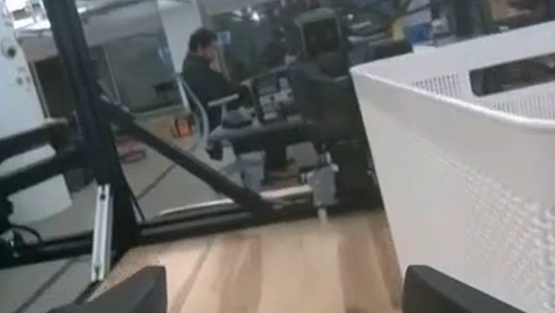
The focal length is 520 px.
What's the z-distance of the spot at pixel 321,194 from the camera?
Answer: approx. 77.2 centimetres
What's the z-distance of the spot at pixel 98,103 from the camera?
Answer: approx. 78.7 centimetres
What's the z-distance of the spot at pixel 139,34 from the camera?
Answer: approx. 483.4 centimetres
What's the z-distance of the spot at pixel 335,285 from the camera?
Answer: approx. 54.7 centimetres
What's the z-distance of the spot at pixel 321,178 from the camera?
Answer: approx. 76.9 centimetres
What's the z-distance of the spot at pixel 316,248 from the camera?
Answer: approx. 65.2 centimetres
Does the spot at pixel 141,21 lie beyond 1000 centimetres of the camera?
Answer: no
